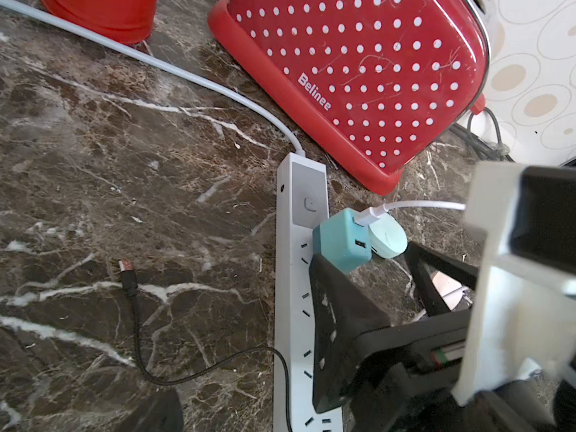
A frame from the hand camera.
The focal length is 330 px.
For pixel <60, 404> versus pixel <340, 110>, the deeper object is pixel <340, 110>.
Pixel <2, 68> is at a depth of 268 mm.
The distance from pixel <2, 68> to pixel <280, 122> is 234 mm.
